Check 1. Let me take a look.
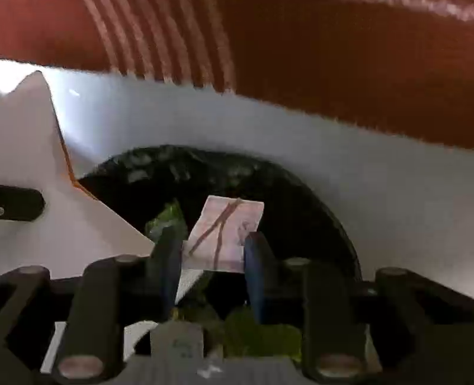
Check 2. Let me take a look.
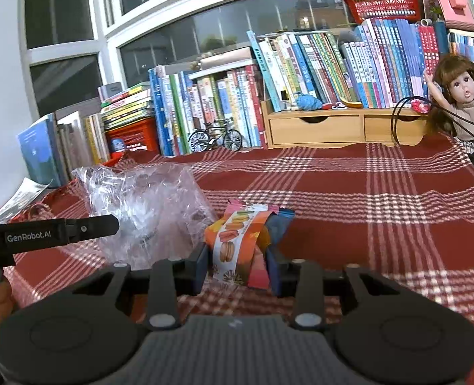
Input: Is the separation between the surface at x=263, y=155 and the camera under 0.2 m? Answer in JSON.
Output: {"result": false}
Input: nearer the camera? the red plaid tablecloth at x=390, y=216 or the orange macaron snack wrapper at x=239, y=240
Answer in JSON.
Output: {"result": "orange macaron snack wrapper"}
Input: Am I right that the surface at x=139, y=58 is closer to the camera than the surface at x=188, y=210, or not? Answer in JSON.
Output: {"result": false}
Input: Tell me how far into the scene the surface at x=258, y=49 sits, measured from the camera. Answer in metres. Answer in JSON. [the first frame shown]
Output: {"result_m": 0.185}
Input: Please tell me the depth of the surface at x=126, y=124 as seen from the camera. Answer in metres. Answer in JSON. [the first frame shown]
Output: {"result_m": 0.414}
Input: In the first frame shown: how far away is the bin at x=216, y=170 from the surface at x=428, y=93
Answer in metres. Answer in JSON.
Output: {"result_m": 0.206}
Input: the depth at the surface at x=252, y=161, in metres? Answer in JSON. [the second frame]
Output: {"result_m": 0.556}
